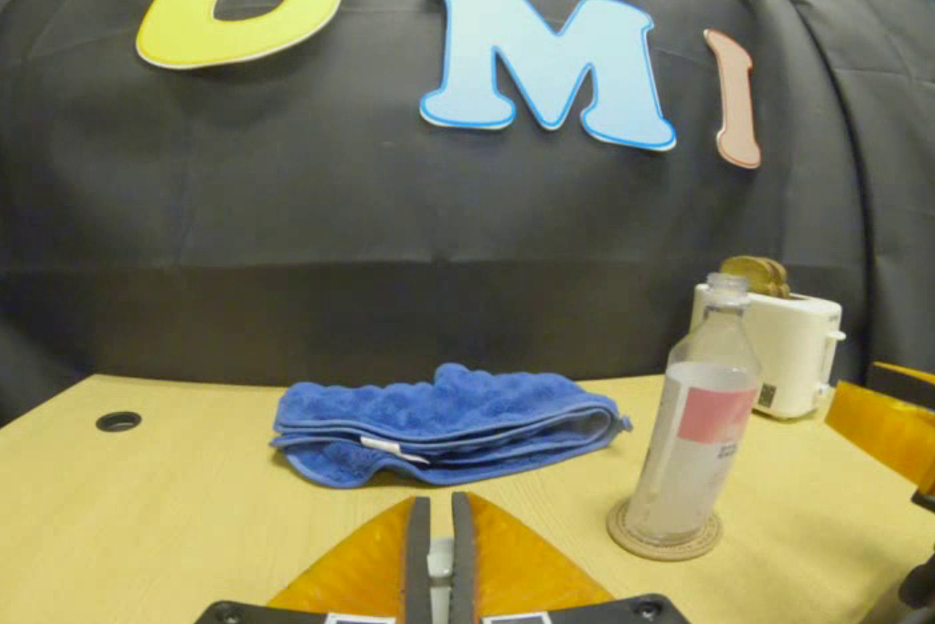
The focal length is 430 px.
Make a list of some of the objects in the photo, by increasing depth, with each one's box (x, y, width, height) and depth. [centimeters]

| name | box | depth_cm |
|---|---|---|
| clear plastic bottle | [623, 275, 138, 270] | 20.2 |
| blue towel | [272, 364, 359, 123] | 38.9 |

